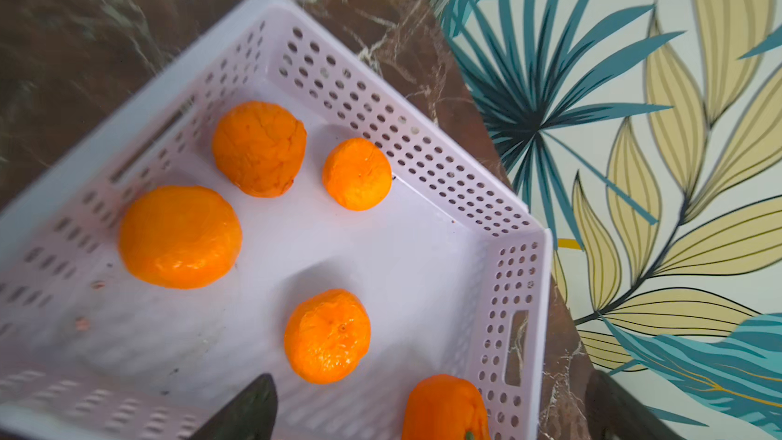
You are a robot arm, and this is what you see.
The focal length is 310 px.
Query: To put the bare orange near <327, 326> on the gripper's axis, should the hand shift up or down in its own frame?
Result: down
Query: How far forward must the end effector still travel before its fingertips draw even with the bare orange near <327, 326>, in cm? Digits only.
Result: 9.9
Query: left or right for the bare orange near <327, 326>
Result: left
